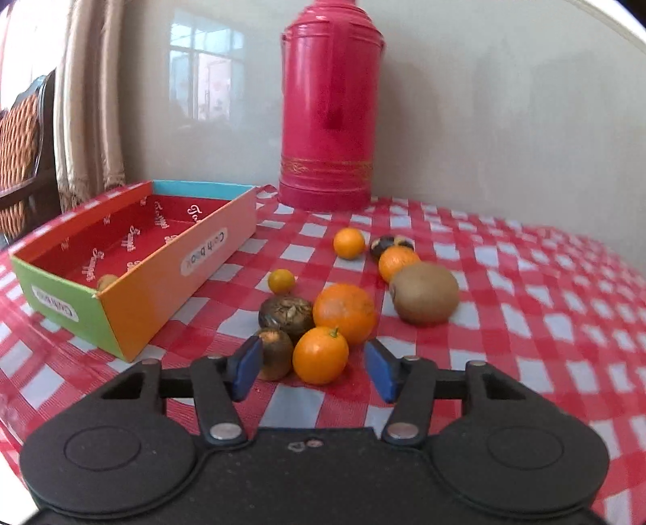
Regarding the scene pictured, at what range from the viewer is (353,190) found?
432mm

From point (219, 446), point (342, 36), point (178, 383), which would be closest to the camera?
point (219, 446)

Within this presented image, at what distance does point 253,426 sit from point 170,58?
74.4cm

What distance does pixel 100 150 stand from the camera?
565mm

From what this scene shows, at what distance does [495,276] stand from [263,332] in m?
0.26

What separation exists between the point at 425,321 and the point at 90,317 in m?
0.24

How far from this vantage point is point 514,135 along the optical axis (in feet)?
1.40

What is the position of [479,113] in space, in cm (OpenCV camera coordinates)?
(29.8, -29.1, 43.2)

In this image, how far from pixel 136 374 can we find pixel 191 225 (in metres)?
0.33

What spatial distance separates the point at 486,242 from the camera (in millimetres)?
379

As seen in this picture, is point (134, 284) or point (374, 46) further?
point (374, 46)

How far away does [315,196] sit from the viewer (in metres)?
0.42

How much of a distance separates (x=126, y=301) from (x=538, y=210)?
66.5cm

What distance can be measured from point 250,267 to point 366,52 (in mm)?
331

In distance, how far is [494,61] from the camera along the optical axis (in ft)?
1.22

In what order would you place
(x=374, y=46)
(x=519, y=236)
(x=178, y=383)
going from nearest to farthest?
(x=178, y=383) < (x=374, y=46) < (x=519, y=236)

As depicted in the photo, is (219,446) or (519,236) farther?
(519,236)

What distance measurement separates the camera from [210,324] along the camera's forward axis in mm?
215

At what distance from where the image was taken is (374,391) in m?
0.17

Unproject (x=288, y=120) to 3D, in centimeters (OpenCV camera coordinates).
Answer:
(-4.0, -22.7, 40.4)

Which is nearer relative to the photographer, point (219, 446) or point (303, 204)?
point (219, 446)

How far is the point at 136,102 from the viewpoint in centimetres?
57.0

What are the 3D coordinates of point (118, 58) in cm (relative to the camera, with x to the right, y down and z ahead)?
(-48.3, -52.7, 47.0)
